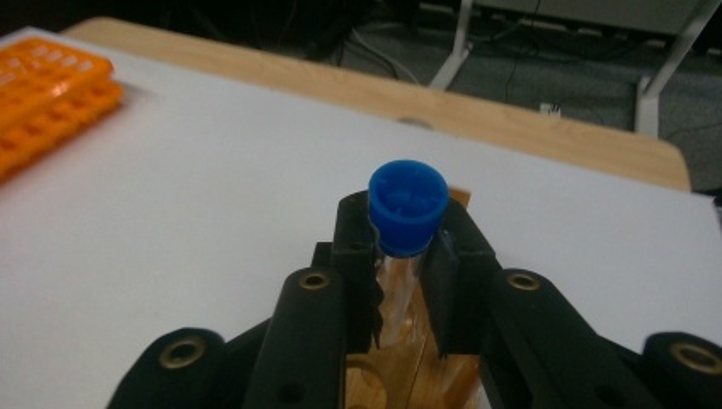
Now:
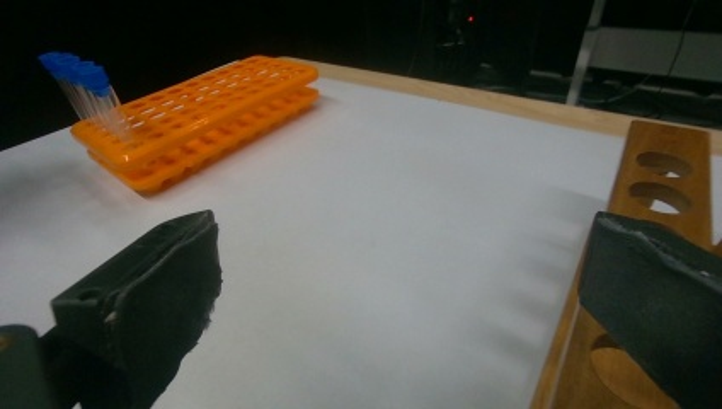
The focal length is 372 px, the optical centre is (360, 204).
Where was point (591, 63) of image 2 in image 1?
[475, 2]
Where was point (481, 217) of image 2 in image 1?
[286, 260]
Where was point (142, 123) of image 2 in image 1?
out of view
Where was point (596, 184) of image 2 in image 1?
hidden
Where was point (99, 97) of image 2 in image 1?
out of view
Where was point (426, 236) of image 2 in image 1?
[221, 294]
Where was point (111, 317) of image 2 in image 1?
on the gripper
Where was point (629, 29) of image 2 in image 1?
out of view
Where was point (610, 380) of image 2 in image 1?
on the gripper
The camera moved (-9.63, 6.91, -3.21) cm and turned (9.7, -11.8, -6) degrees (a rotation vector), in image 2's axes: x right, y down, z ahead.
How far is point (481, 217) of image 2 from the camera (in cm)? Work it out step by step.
In image 1: (286, 260)
Lens distortion: small
Corrected for the turn = (286, 260) rotated by (-9.7, 11.8, 6) degrees = (353, 321)
Disparity in x = 353 − 481 = -128 px
Pixels from centre = 353 − 360 = -7 px
Depth = (focal length × move right − pixels from centre × move ahead) ÷ disparity = (372 × (-9.63) − (-7) × (-3.21)) ÷ (-128) = (-3582.36 − 22.47) ÷ (-128) = -3604.83 ÷ (-128) = 28.2 cm
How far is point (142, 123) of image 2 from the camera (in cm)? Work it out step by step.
In image 1: out of view, so can't triangulate
Estimated depth ≈ 36.6 cm
